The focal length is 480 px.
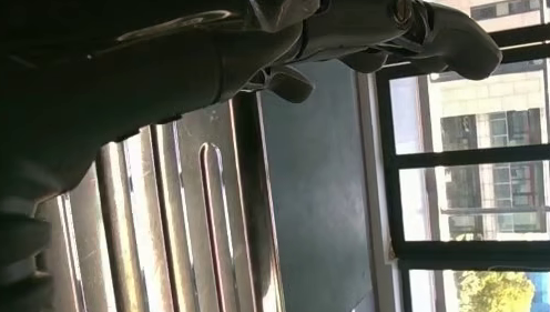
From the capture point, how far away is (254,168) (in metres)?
0.383

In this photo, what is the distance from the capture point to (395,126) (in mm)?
3017

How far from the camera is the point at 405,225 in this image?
298.2cm

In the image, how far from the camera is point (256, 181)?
384 millimetres

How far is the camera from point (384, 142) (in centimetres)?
303.5
